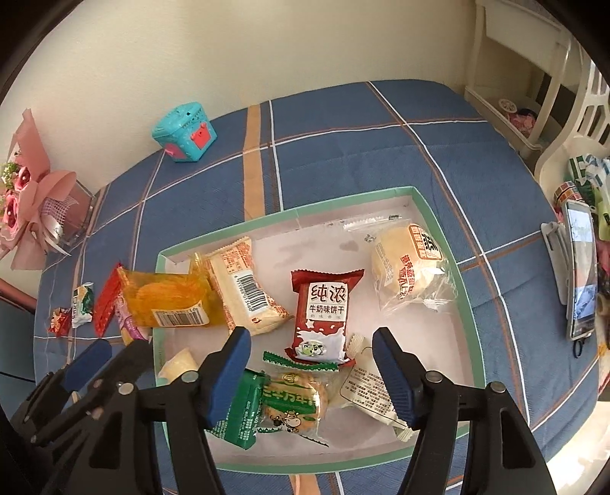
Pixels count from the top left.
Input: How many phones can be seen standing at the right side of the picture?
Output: There is one phone.
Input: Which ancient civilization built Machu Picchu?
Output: The Inca built Machu Picchu.
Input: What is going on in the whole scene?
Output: A black gripper with blue finger pads reaches over a tray holding several wrapped snacks. The tray sits on a blue striped tablecloth, with more small packets, a blue container and a pink bouquet to the left. On the right, a phone stands near some other items, and there is a pale wall behind the table.
Input: In the actual world, the box at [290, 213] is how far from the wrapped bun at [410, 259]? A rough figure will do.
Output: Roughly 12 cm.
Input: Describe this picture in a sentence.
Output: A two-fingered gripper is held over a green-rimmed tray of packaged snacks on a table with a blue striped cloth.
Input: How far off is pixel [258, 250] from whoever took this picture? A rough figure will do.
Output: Somewhere near 24 cm.
Input: closer one? the red milk biscuit packet at [324, 316] / the box at [290, 213]
Output: It looks like the red milk biscuit packet is nearer.
